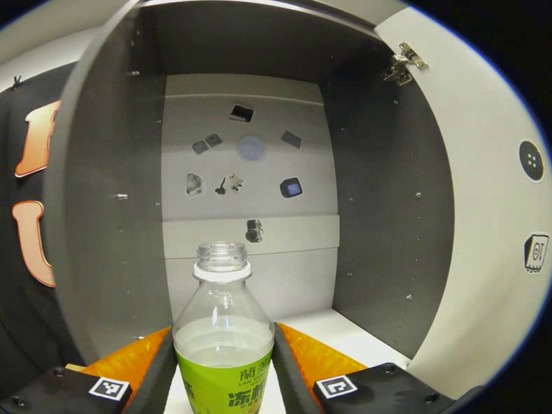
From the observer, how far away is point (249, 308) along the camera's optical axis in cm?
11.1

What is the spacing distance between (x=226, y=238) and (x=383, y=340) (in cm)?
35.8

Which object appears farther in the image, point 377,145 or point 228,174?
point 228,174

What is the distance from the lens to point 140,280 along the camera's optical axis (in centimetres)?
21.3

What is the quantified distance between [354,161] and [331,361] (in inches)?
15.81

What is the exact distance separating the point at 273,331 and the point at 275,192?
0.343 metres

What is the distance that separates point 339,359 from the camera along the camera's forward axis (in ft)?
0.287

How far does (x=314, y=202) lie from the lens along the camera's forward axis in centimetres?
46.2

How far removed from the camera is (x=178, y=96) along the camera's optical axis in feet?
1.312

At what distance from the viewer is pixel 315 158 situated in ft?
1.571

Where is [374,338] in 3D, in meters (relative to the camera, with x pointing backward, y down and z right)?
(-0.308, 0.250, 0.195)

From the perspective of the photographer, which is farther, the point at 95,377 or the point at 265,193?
the point at 265,193

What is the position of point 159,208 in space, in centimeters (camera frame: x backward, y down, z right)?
(-34.6, 0.1, -19.9)

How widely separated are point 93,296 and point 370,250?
15.61 inches

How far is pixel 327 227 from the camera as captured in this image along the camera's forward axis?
460 millimetres

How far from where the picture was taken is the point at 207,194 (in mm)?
399

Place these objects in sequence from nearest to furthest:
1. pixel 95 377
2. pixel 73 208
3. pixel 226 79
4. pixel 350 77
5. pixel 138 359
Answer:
pixel 95 377 < pixel 138 359 < pixel 73 208 < pixel 350 77 < pixel 226 79

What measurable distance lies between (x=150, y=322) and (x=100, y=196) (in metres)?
0.198

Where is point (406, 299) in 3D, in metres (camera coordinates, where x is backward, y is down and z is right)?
(-0.274, 0.148, 0.212)

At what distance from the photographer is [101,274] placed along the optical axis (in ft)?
0.410

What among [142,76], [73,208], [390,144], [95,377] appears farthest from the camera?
[390,144]

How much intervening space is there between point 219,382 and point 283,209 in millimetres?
372

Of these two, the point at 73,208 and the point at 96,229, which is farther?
the point at 96,229
